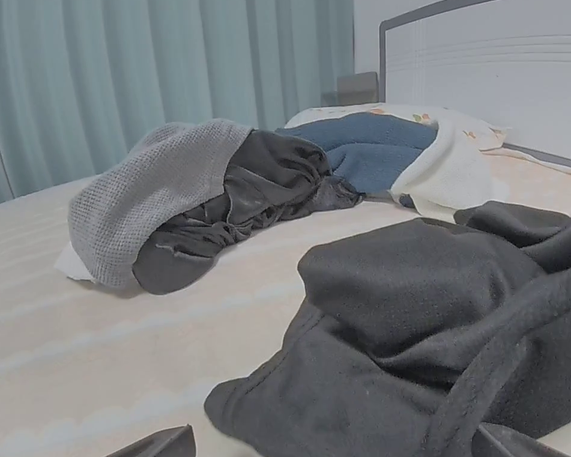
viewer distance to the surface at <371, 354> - 13.1 cm.
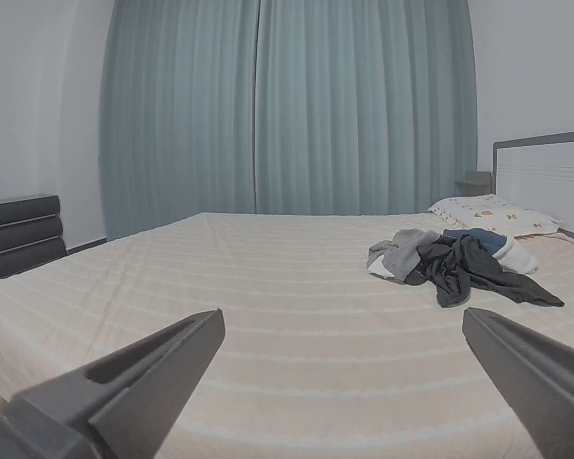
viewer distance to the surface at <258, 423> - 32.3 cm.
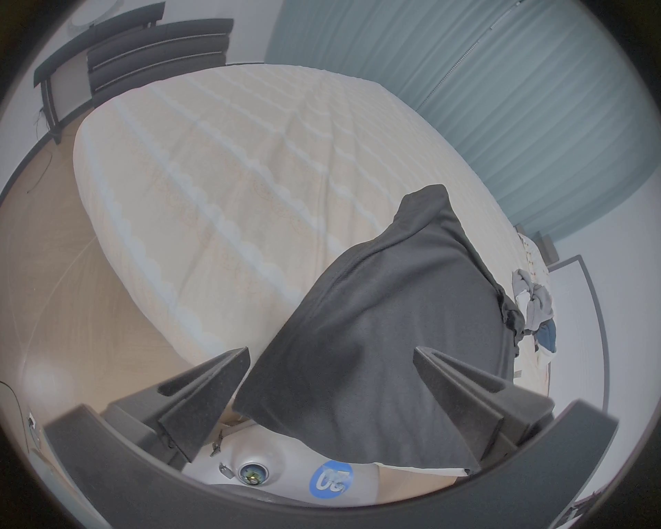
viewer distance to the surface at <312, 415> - 11.7 cm.
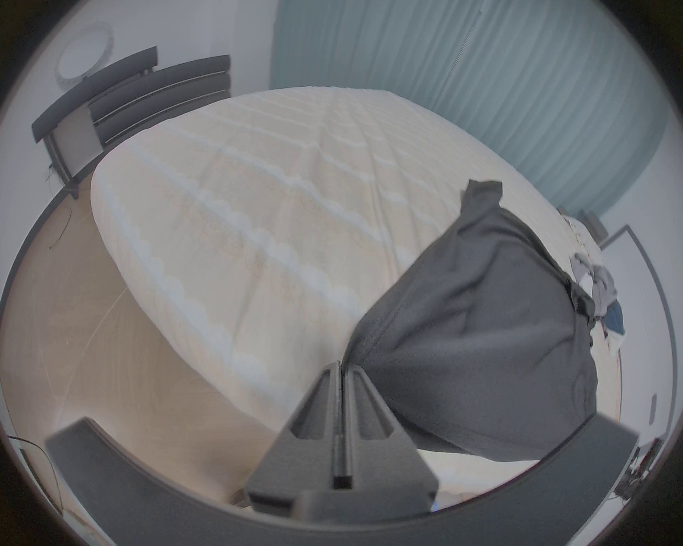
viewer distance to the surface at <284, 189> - 16.9 cm.
